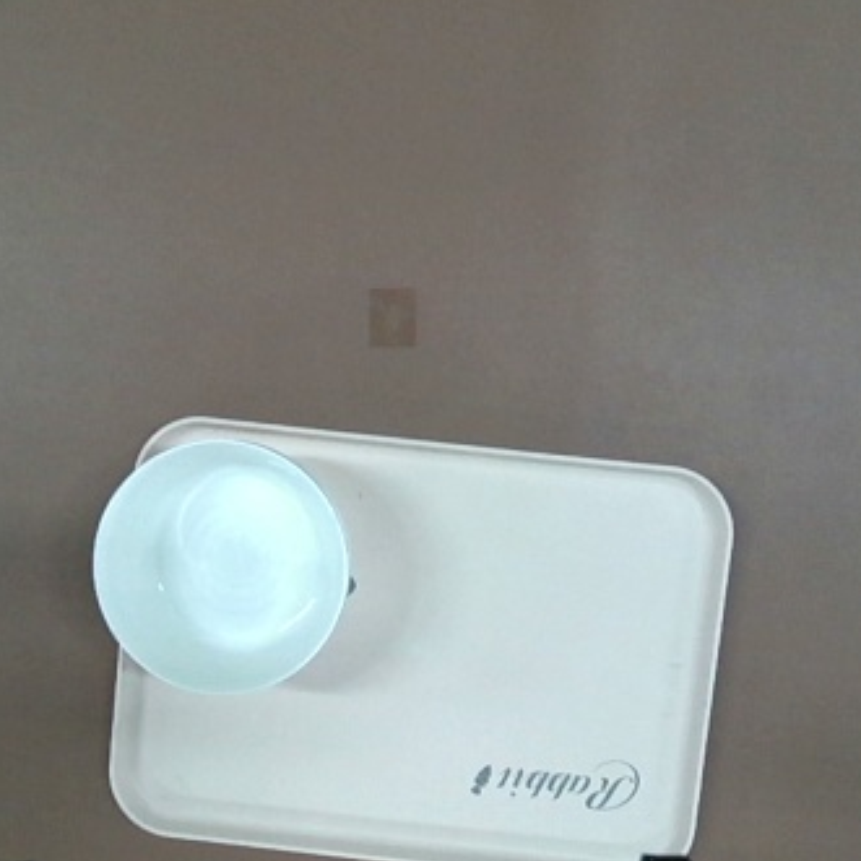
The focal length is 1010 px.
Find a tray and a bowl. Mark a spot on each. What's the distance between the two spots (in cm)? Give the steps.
Tray: at (500, 708), depth ≈ 52.5 cm
Bowl: at (219, 539), depth ≈ 50.5 cm
Gap in the image plane ≈ 16.8 cm
Depth gap = 52.5 - 50.5 = 2.0 cm
Total distance = √(gap in the image plane² + depth gap²) = √(16.8² + 2.0²) = 16.9 cm
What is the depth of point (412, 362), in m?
0.52
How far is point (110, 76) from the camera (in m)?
0.51
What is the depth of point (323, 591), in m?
0.49
